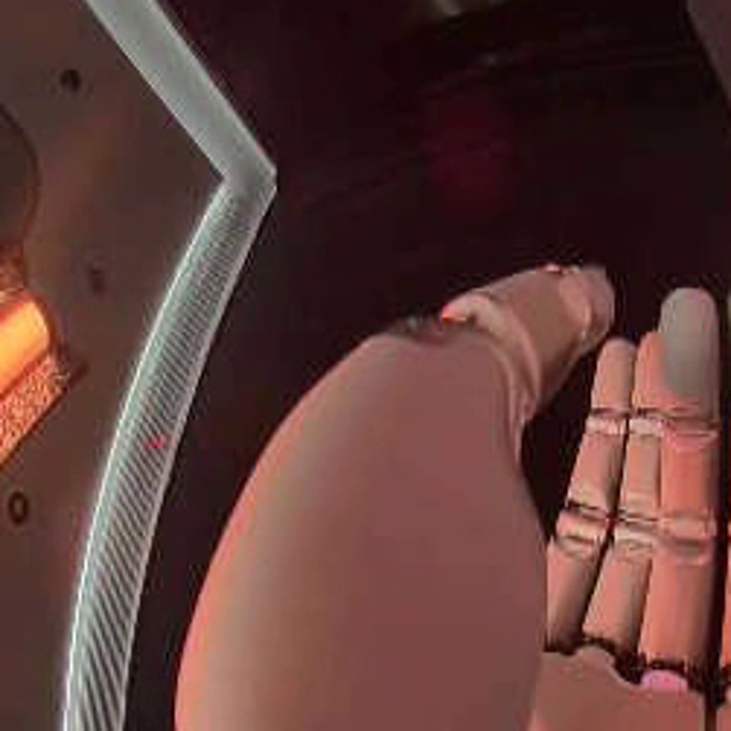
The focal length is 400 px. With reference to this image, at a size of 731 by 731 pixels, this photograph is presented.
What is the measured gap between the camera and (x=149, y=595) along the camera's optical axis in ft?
4.66

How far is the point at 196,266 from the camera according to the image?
171.1cm

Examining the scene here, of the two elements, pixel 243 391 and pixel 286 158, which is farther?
pixel 286 158

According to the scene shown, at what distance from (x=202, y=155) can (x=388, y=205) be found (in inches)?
42.89

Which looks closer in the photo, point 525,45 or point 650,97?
point 650,97

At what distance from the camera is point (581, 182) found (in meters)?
0.80

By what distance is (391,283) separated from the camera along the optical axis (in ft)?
3.51

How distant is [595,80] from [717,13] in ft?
2.19

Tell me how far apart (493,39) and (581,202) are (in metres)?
0.70

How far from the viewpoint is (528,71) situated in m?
1.07

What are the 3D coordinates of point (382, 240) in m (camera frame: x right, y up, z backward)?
(0.043, 0.296, -1.174)

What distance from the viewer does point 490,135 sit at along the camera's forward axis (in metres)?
1.05

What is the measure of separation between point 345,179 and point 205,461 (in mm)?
961

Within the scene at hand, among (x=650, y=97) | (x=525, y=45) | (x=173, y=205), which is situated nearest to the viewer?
(x=650, y=97)

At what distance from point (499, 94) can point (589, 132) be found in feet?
1.22

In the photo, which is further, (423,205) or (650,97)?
(423,205)

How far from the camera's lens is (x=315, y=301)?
1284 mm

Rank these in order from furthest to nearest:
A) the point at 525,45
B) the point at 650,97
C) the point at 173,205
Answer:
the point at 173,205 → the point at 525,45 → the point at 650,97

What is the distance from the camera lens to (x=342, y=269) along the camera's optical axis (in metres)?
1.25

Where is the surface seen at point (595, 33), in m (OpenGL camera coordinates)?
(0.632, 0.864, -0.942)

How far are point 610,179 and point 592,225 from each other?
125 millimetres

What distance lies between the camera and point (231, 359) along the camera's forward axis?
1.53 m

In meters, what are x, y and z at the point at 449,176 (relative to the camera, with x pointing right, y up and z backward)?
(0.223, 0.442, -1.094)
